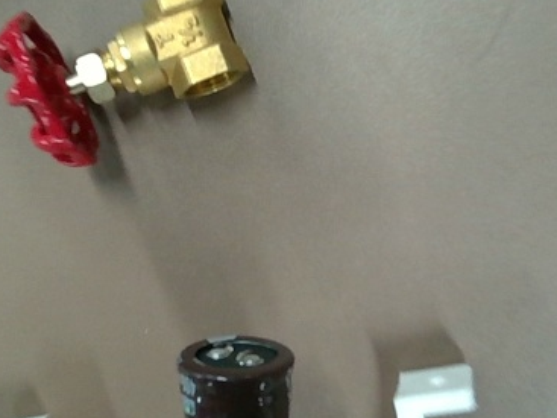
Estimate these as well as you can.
> Report the depth value at point (527, 373). Use cm. Just the number.
20.4
> Is the dark brown upright capacitor in excess of 30 cm from the lens? Return a boolean.
false
> For this image, determine the depth of point (199, 184). Use cm. Just the number.
22.4
> Point to a brass valve.
(126, 61)
